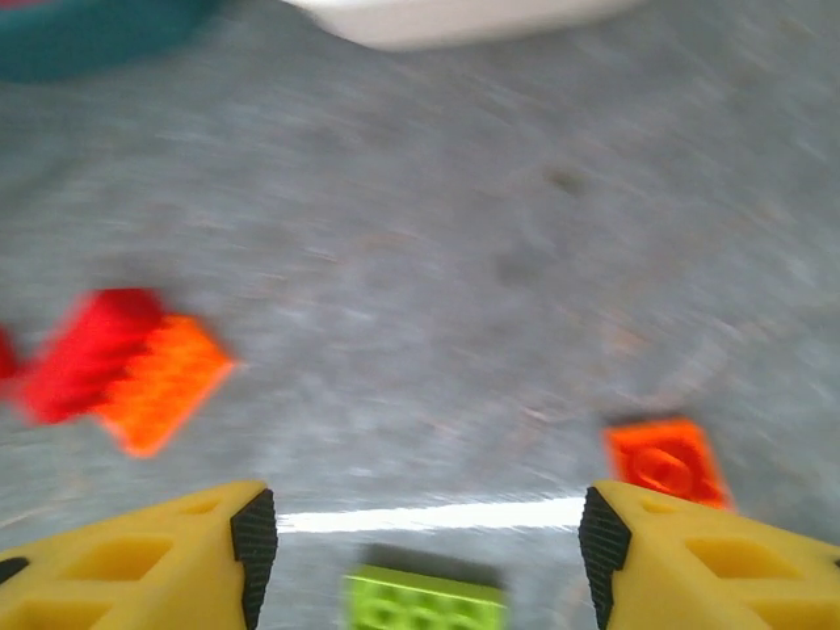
- In image pixels, stepping by dx = x of the red lego at <109, 328> minus x of the orange lego at <663, 456> moves you which way, left or right?
= left
- To shift the view from the square green brick at <389, 600> toward the red lego at <109, 328>, should the camera pan left or right?
= left
- If you pan a magnifier downward starting at the photo's top edge, which of the orange lego at <663, 456> or the square green brick at <389, 600> does it pass over first?
= the orange lego
- If this photo were rotated 180 degrees, which side would the orange lego at <663, 456> be on, right or left?
= left
